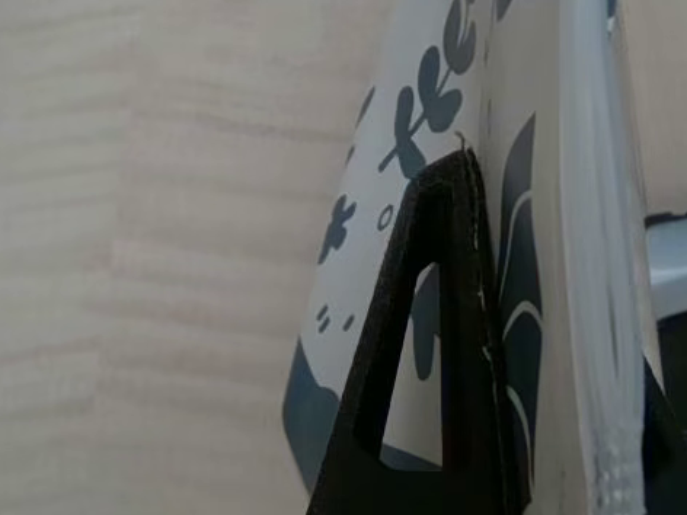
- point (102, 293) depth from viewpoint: 23 cm
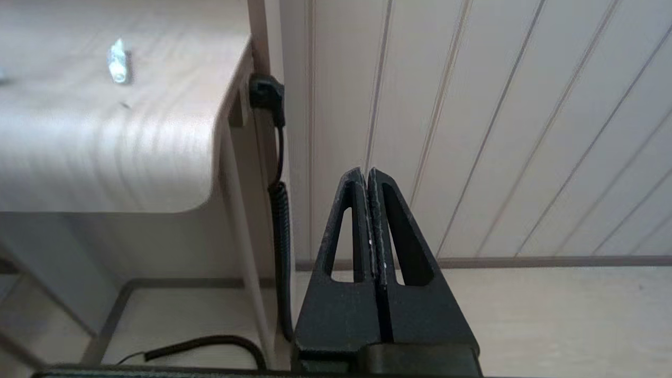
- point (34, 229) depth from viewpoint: 69 cm
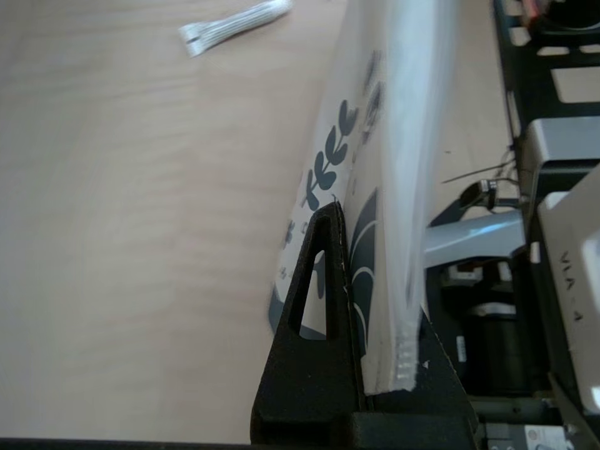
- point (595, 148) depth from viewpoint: 40 cm
